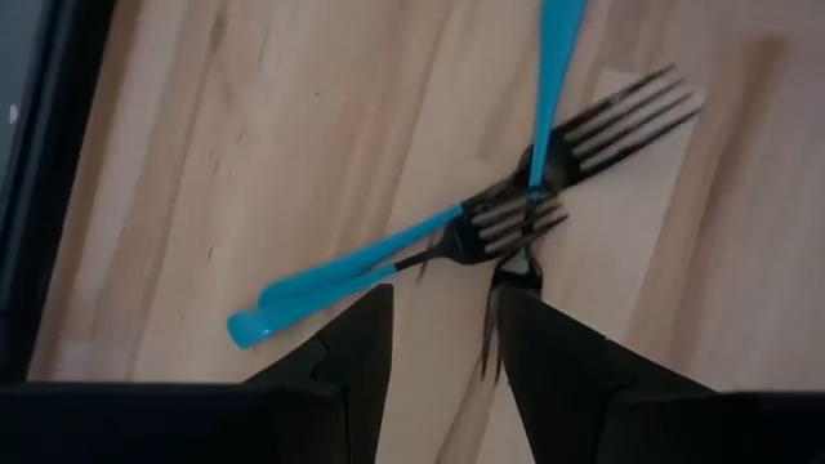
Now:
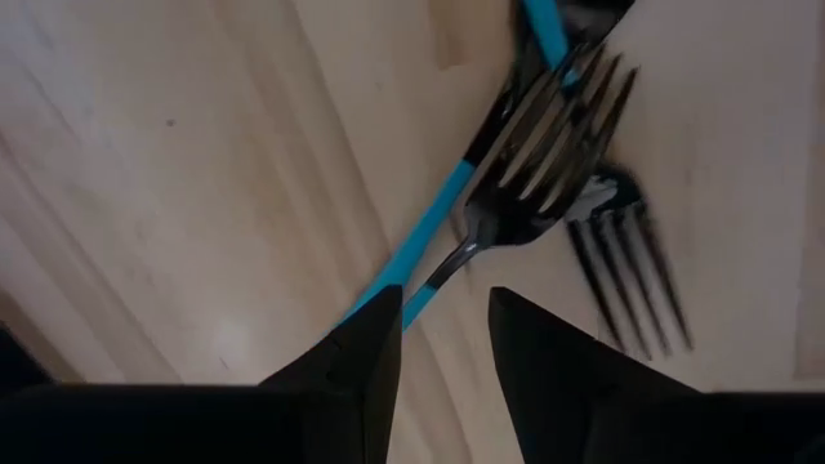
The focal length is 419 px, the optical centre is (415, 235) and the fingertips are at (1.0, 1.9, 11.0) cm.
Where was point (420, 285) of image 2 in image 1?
[389, 263]
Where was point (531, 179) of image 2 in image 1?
[491, 227]
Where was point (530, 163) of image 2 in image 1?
[496, 217]
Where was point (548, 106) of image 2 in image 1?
[516, 198]
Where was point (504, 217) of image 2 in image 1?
[464, 243]
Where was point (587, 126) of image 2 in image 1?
[531, 222]
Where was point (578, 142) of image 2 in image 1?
[523, 224]
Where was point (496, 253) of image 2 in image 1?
[447, 263]
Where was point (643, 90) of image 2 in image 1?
[567, 229]
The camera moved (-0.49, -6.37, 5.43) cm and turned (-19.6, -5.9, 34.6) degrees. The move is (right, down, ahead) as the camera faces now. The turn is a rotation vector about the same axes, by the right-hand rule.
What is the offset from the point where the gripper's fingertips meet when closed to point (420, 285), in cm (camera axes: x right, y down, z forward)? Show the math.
In image 1: (389, 263)
Lens distortion: small
With the camera's turn undone = (389, 263) rotated by (19.6, 5.9, -34.6) degrees = (408, 123)
Disparity in y = 123 - 285 = -162 px
Pixels from centre = 123 - 235 = -112 px
Depth = (focal length * move down - pixels from centre * move ahead) / disparity = (419 * (-6.37) - (-112) * 5.43) / (-162) = (-2669.03 - (-608.16)) / (-162) = -2060.87 / (-162) = 12.7 cm
Right of the camera = (x - centre x) * depth / focal length = (420 - 415) * 12.7 / 419 = 0.2 cm
Down from the camera = (y - centre y) * depth / focal length = (285 - 235) * 12.7 / 419 = 1.5 cm
From the fingertips = (right, down, depth) - fingertips = (0.2, 1.5, 12.7) - (1.0, 1.9, 11.0) = (-0.8, -0.4, 1.7) cm
Between the fingers? no
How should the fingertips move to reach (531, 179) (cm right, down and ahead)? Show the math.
In image 1: (491, 227)
Lens distortion: small
With the camera's turn undone = (491, 227) rotated by (19.6, 5.9, -34.6) degrees = (477, 22)
Disparity in y = 22 - 179 = -157 px
Pixels from centre = 22 - 235 = -213 px
Depth = (focal length * move down - pixels from centre * move ahead) / disparity = (419 * (-6.37) - (-213) * 5.43) / (-157) = (-2669.03 - (-1156.59)) / (-157) = -1512.44 / (-157) = 9.6 cm
Right of the camera = (x - centre x) * depth / focal length = (531 - 415) * 9.6 / 419 = 2.7 cm
Down from the camera = (y - centre y) * depth / focal length = (179 - 235) * 9.6 / 419 = -1.3 cm
From the fingertips = (right, down, depth) - fingertips = (2.7, -1.3, 9.6) - (1.0, 1.9, 11.0) = (1.7, -3.2, -1.4) cm
Between the fingers? no
